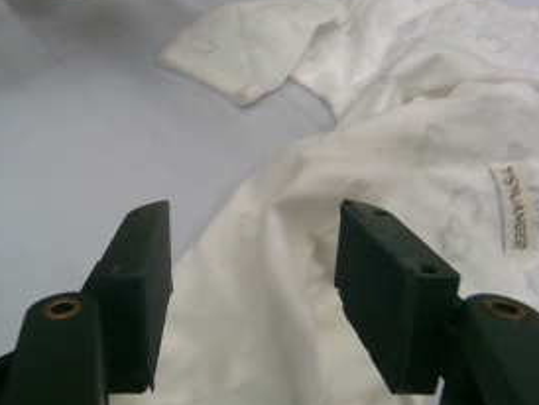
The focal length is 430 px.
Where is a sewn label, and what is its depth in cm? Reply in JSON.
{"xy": [524, 209], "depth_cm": 20.1}
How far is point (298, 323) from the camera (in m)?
0.182
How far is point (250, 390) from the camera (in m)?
0.170
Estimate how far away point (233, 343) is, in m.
0.180
